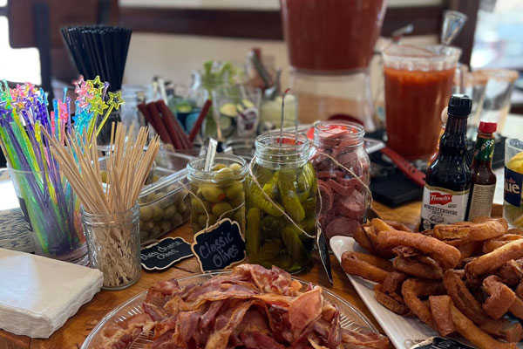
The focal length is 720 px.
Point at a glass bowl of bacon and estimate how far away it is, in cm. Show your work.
Position in the image: (236, 314)
Edge pixels: (92, 330), (362, 314)
Size in the image = sqrt((362 - 92)^2 + (330 - 314)^2) = 270 px
Real size: about 28.0 cm
Distance from the camera = focal length * real size / size in the image = 720 * 28.0 / 270 = 74.7 cm
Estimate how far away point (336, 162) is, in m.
0.907
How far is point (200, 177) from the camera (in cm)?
91.0
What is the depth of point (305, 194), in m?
0.865
